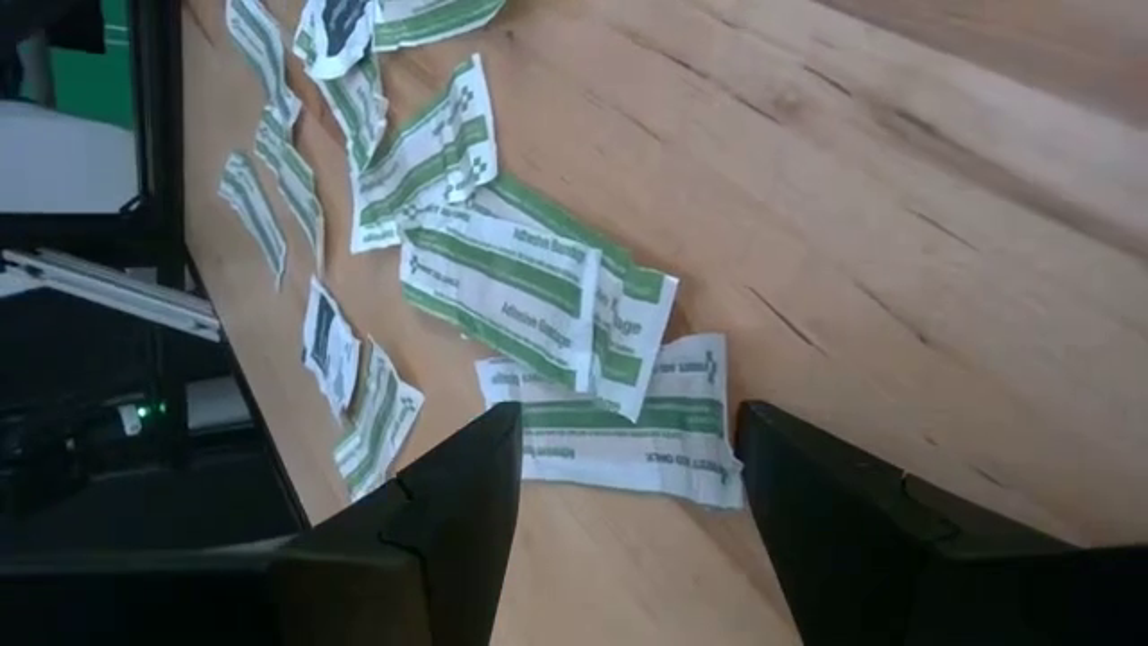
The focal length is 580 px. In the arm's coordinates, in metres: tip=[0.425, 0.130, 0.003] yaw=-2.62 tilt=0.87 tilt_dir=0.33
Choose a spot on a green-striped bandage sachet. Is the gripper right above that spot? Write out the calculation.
Green-striped bandage sachet: pixel (635, 288)
Going straight down, the gripper lands at: (686, 405)
Gap right in the image ~ -0.014 m
Gap up in the image ~ 0.023 m
Image right, in the arm's axes = (cos(yaw), sin(yaw)) = (cos(-2.62), sin(-2.62)) = (-0.867, -0.498)
Image up, in the arm's axes = (-sin(yaw), cos(yaw)) = (0.498, -0.867)
Move = gap right * image right + gap up * image up = -0.014 * (-0.867, -0.498) + 0.023 * (0.498, -0.867) = (0.024, -0.013) m
New position = tip + move = (0.425, 0.130) + (0.024, -0.013) = (0.449, 0.117) m
Length of the move = sqrt(0.024**2 + (-0.013)**2) = 0.027 m
Lined up (within 0.02 m)? 0.027 >= 0.02, so no
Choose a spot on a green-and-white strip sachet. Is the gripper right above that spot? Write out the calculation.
Green-and-white strip sachet: pixel (495, 275)
Going straight down, the gripper lands at: (686, 405)
Gap right in the image ~ -0.064 m
Gap up in the image ~ 0.021 m
Image right, in the arm's axes = (cos(yaw), sin(yaw)) = (cos(-2.62), sin(-2.62)) = (-0.867, -0.498)
Image up, in the arm's axes = (-sin(yaw), cos(yaw)) = (0.498, -0.867)
Move = gap right * image right + gap up * image up = -0.064 * (-0.867, -0.498) + 0.021 * (0.498, -0.867) = (0.066, 0.014) m
New position = tip + move = (0.425, 0.130) + (0.066, 0.014) = (0.491, 0.144) m
Length of the move = sqrt(0.066**2 + 0.014**2) = 0.067 m
Lined up (within 0.02 m)? 0.067 >= 0.02, so no
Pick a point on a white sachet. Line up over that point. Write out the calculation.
White sachet: pixel (368, 447)
Going straight down, the gripper lands at: (686, 405)
Gap right in the image ~ -0.160 m
Gap up in the image ~ -0.062 m
Image right, in the arm's axes = (cos(yaw), sin(yaw)) = (cos(-2.62), sin(-2.62)) = (-0.867, -0.498)
Image up, in the arm's axes = (-sin(yaw), cos(yaw)) = (0.498, -0.867)
Move = gap right * image right + gap up * image up = -0.160 * (-0.867, -0.498) + (-0.062) * (0.498, -0.867) = (0.108, 0.133) m
New position = tip + move = (0.425, 0.130) + (0.108, 0.133) = (0.533, 0.263) m
Length of the move = sqrt(0.108**2 + 0.133**2) = 0.171 m
Lined up to begin with (within 0.02 m)? 0.171 >= 0.02, so no
